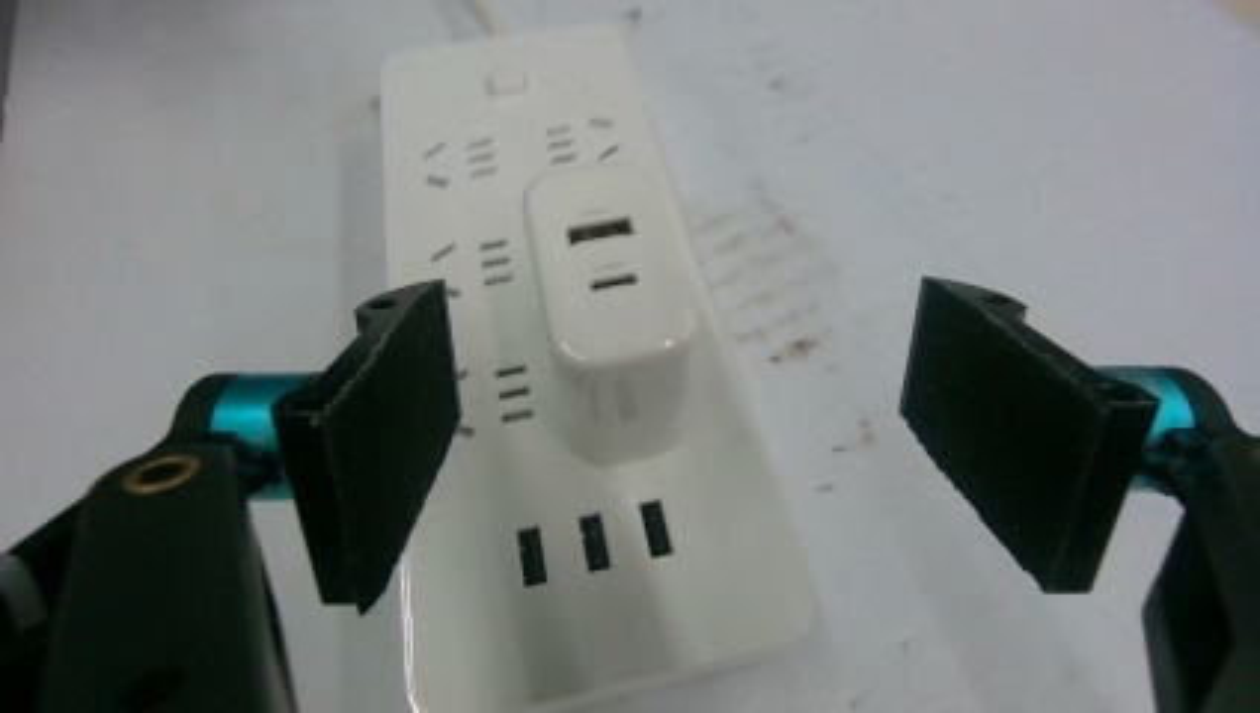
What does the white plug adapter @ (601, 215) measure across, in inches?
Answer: 1.0 in
